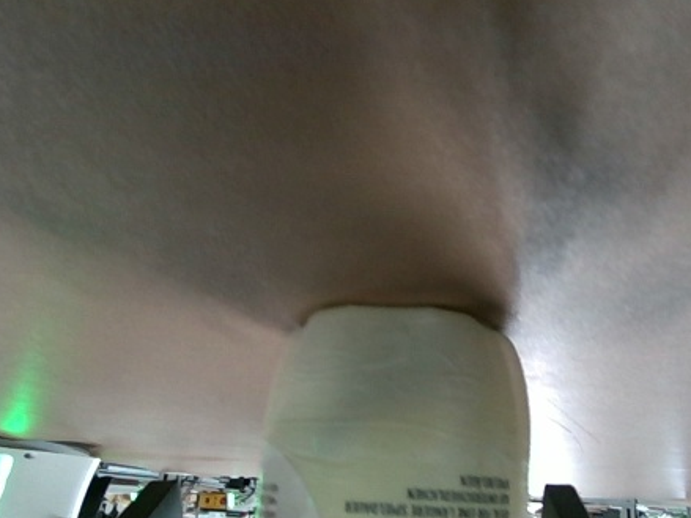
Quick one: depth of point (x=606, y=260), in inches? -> 5 in
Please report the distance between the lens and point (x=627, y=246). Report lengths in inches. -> 5 in
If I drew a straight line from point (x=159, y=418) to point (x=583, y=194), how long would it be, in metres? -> 0.39 m
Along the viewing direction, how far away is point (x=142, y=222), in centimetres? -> 13 cm
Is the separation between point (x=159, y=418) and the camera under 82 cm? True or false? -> True
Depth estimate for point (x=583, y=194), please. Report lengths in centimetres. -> 10 cm
